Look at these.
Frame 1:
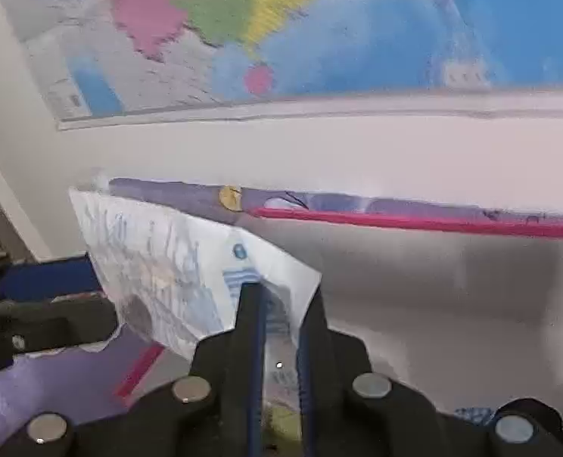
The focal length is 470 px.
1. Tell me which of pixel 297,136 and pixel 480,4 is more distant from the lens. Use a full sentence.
Between pixel 297,136 and pixel 480,4, the greater distance from the camera belongs to pixel 297,136.
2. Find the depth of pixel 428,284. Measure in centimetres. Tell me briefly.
Pixel 428,284 appears at a camera distance of 31.2 centimeters.
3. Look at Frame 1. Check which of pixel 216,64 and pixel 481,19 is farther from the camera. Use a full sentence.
Of the two, pixel 216,64 and pixel 481,19, the farther is pixel 216,64.
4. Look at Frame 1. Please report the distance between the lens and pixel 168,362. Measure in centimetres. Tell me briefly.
The camera's distance to pixel 168,362 comes out to 29.0 centimeters.
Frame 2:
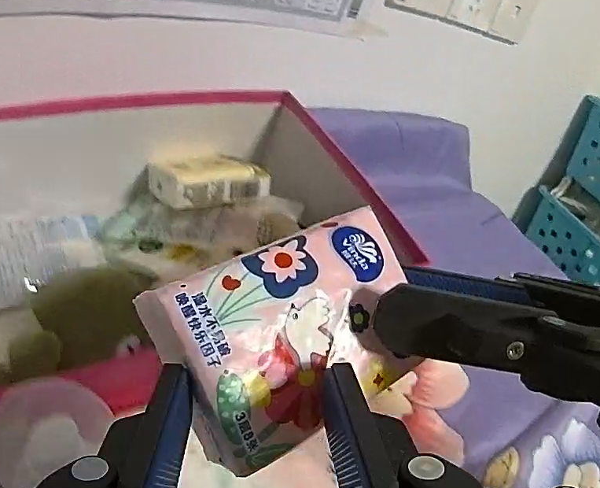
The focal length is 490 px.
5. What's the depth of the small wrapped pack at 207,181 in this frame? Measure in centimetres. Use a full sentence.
Measured from the camera, the small wrapped pack at 207,181 is 31.5 centimeters away.
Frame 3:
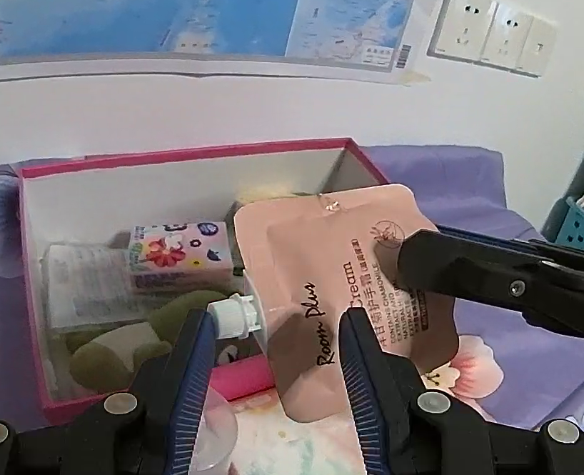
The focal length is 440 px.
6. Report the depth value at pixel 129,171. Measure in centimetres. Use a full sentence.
As far as I can tell, pixel 129,171 is 30.6 centimeters from the camera.
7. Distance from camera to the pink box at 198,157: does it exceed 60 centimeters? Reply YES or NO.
NO
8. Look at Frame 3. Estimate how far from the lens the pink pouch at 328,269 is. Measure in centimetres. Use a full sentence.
As far as I can tell, the pink pouch at 328,269 is 14.0 centimeters from the camera.
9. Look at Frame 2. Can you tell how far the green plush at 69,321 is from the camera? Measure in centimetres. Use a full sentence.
Measured from the camera, the green plush at 69,321 is 21.1 centimeters away.
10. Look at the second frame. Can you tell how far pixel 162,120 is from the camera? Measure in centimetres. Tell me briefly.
The range from the camera to pixel 162,120 is 31.1 centimeters.
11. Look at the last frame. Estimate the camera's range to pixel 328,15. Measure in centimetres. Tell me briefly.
The distance between the lens and pixel 328,15 is 37.4 centimeters.
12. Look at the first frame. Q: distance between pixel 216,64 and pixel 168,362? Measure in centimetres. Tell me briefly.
The straight-line distance between pixel 216,64 and pixel 168,362 is 26.9 centimeters.
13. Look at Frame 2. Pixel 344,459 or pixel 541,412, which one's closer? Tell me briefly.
Depth-wise, of pixel 541,412 and pixel 344,459, the nearer is pixel 344,459.
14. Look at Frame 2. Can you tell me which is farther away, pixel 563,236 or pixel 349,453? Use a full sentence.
Between pixel 563,236 and pixel 349,453, the greater distance from the camera belongs to pixel 563,236.
